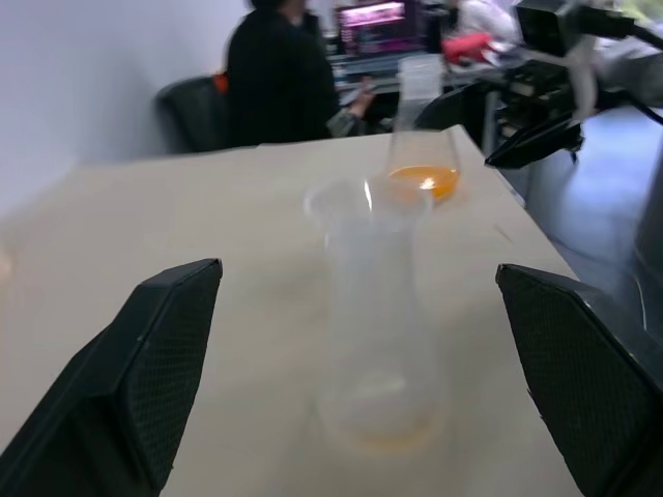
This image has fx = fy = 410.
In this photo, of the spot at (633,59) and the spot at (288,25), the one closer to the camera is the spot at (633,59).
From the look of it, the spot at (89,163) is 825 mm from the camera.
Weighing the spot at (135,341) against the spot at (530,79) for camera distance, the nearer is the spot at (135,341).
The distance from the camera to the spot at (535,143) is 308 mm.
Looking through the camera, the spot at (521,90) is about 312 mm away.
A string stretched from the spot at (521,90) to the spot at (535,143) would measure 43 mm.
The spot at (288,25) and the spot at (633,59) sit about 776 mm from each other.
The estimated distance from the spot at (89,163) to the spot at (135,341) is 913 mm.
